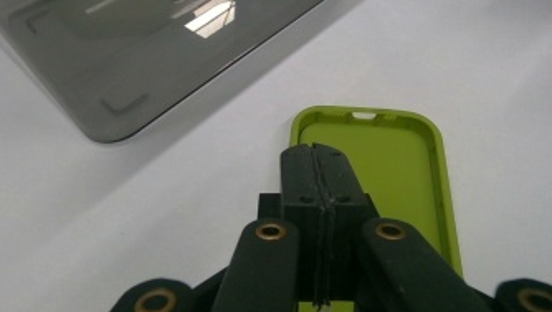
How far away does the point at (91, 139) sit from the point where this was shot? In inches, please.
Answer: It's about 7.7in away.
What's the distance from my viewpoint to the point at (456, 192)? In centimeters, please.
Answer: 17.8cm or so.
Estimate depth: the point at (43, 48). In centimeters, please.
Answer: That's 13.8cm.
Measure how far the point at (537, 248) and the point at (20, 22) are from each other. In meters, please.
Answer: Estimated: 0.231m.
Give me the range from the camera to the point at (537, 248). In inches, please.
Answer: Depth: 6.4in.
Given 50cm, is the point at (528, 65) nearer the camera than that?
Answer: Yes.
